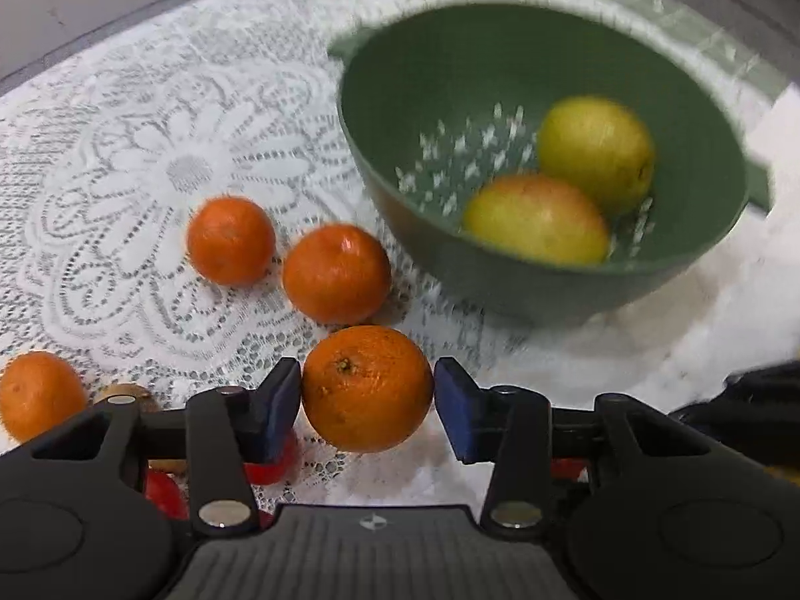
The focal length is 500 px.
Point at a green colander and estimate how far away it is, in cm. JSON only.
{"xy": [445, 94], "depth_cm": 28.9}
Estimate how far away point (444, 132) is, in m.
0.300
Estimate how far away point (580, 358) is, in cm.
21.6
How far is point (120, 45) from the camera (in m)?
0.417
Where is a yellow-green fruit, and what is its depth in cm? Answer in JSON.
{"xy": [593, 142], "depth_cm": 22.1}
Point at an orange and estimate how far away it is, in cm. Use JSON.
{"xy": [368, 378], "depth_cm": 14.1}
